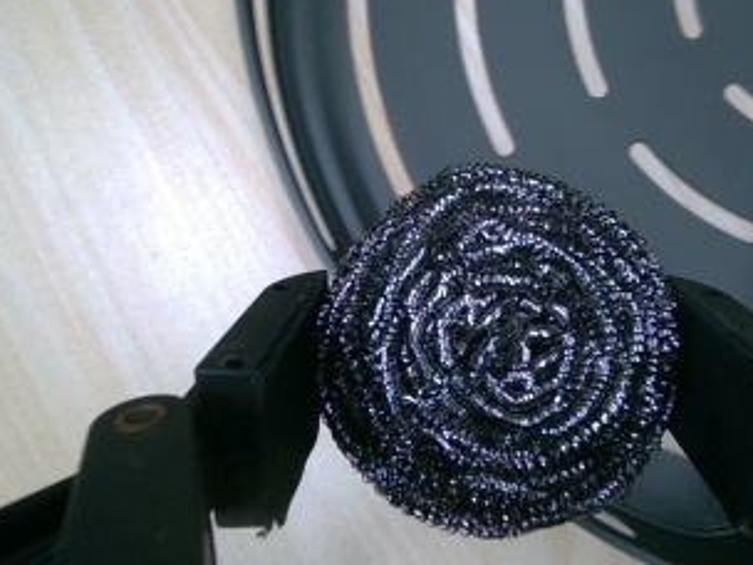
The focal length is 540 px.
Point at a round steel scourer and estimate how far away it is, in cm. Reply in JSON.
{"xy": [499, 340], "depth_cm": 6.7}
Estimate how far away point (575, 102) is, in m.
0.197
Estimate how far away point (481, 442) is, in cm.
6.7
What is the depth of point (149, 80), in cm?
20.3
